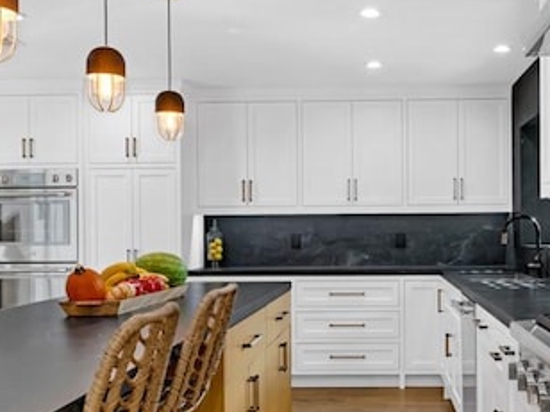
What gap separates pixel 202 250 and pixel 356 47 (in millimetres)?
2252

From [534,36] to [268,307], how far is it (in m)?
1.84

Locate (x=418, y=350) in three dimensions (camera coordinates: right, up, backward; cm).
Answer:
(106, -107, -545)

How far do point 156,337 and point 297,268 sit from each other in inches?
166

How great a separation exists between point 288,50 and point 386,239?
6.52ft

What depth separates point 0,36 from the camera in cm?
231

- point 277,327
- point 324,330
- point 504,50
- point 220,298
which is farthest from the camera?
point 324,330

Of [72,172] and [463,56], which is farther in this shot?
[72,172]

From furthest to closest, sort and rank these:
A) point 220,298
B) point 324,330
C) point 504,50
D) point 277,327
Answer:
point 324,330
point 504,50
point 277,327
point 220,298

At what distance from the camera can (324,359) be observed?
554 centimetres

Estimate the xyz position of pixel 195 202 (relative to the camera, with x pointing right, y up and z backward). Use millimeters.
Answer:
(-616, 23, -6098)

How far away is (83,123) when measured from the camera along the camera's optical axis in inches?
233

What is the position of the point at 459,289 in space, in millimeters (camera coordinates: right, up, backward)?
(969, -440, -3862)

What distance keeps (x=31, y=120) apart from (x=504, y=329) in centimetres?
451

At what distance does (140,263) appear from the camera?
11.5ft

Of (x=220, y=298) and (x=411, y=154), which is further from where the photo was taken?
(x=411, y=154)

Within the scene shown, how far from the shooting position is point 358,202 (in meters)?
5.95

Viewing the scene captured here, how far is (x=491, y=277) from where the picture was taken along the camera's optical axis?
14.6ft

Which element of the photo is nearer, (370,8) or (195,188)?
(370,8)

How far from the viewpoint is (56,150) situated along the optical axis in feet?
19.5

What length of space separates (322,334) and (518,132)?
2.13 m

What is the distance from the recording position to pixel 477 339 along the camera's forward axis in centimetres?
320

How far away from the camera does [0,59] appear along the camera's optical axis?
2.45 m
